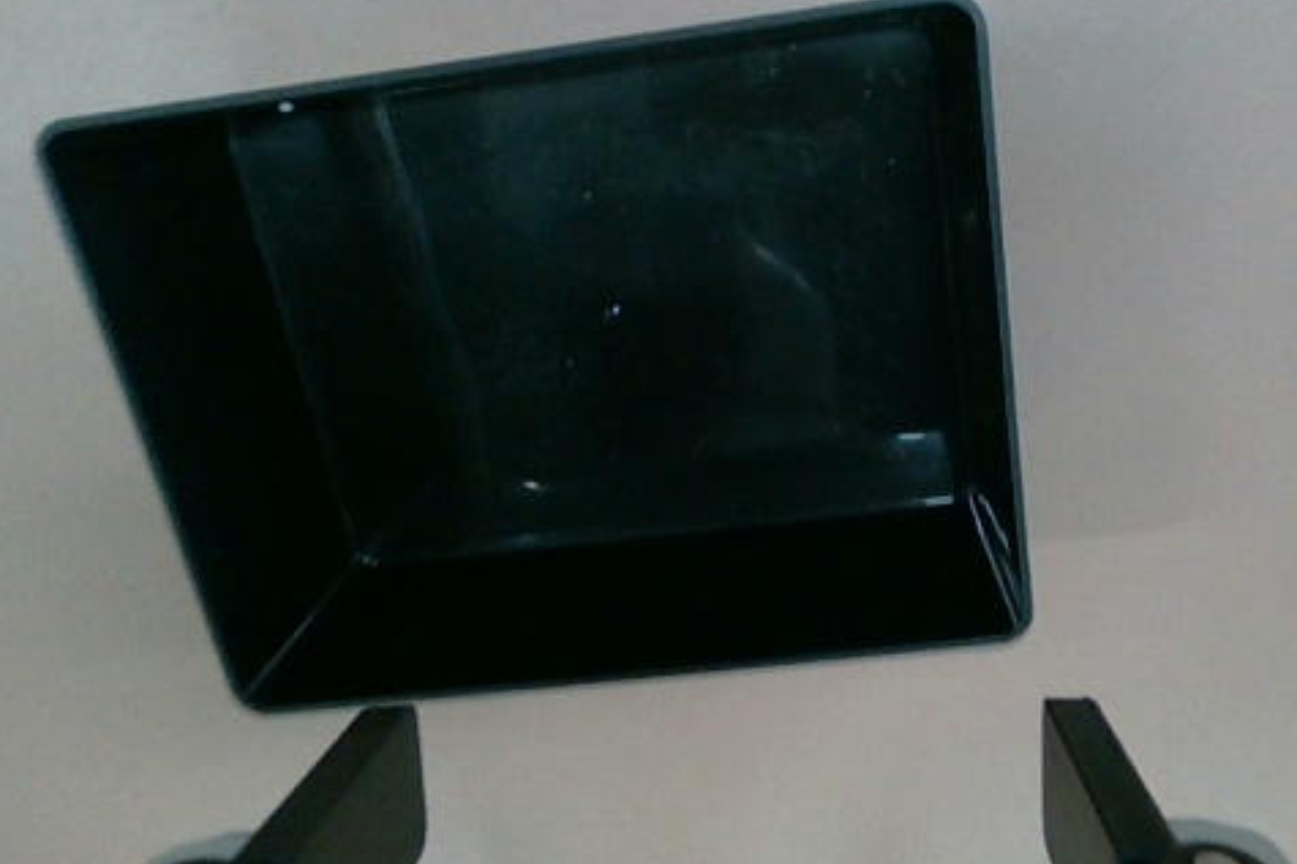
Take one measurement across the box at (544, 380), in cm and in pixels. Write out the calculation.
True span ~ 25.5 cm
Opposite edges: (507, 58), (580, 681)
Span in the image = sqrt((580 - 507)**2 + (681 - 58)**2) = 627 px
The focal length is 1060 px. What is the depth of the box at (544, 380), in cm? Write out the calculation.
Depth = focal length * true span / span in the image = 1060 * 25.5 / 627 = 43.1 cm
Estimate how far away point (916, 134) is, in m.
0.444
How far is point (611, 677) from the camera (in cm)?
41.8
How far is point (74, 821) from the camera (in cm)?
58.4
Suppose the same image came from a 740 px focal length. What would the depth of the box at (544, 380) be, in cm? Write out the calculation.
Depth = focal length * true span / span in the image = 740 * 25.5 / 627 = 30.1 cm
